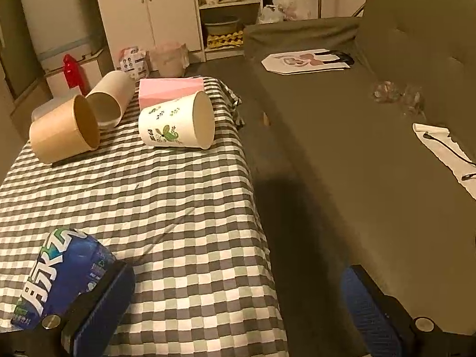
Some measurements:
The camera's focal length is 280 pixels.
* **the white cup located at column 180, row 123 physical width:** 5.7 centimetres.
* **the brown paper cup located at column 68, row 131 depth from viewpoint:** 31.0 centimetres.
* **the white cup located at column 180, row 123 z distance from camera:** 29.9 centimetres.
